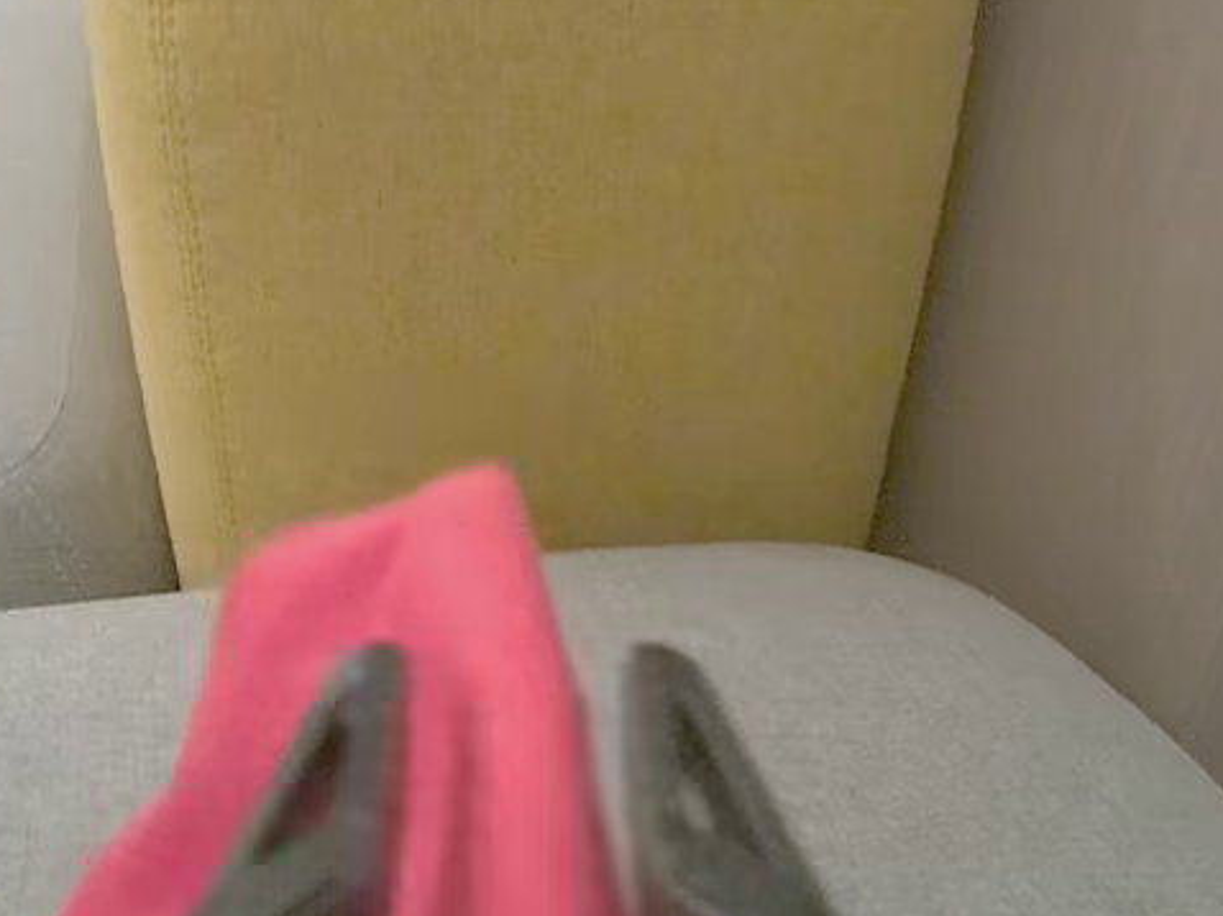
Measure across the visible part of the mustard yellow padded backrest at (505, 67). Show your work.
Physical size ~ 29.9 cm
Opposite edges: (95, 67), (965, 67)
Apparent size = 965 - 95 = 870 px
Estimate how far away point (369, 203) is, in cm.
42.1
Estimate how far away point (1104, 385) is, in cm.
42.1
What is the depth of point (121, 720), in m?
0.330
